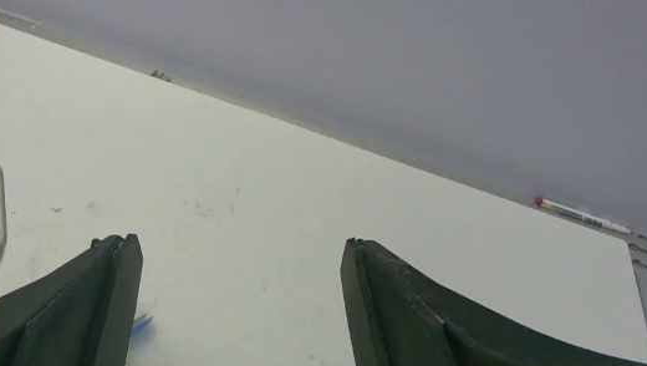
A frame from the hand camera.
The point at x=585, y=95 is how far from the camera? Round it.

69 centimetres.

What's the distance from my viewpoint to the point at x=329, y=81? Round it.

76 centimetres.

Tell me the distance from the viewpoint to the point at x=465, y=237. Round it.

69 centimetres.

Depth to the point at x=152, y=203, please. Round it.

60 centimetres.

depth of the point at x=157, y=87
Round it.

75 centimetres.

Say the depth of the point at x=321, y=217. Round it.

65 centimetres.

